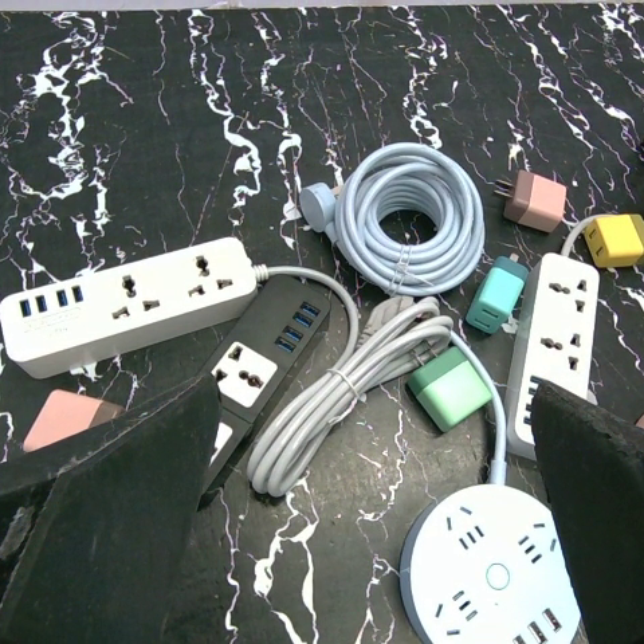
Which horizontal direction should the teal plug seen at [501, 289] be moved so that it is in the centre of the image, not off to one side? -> left
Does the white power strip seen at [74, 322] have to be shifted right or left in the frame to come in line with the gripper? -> right
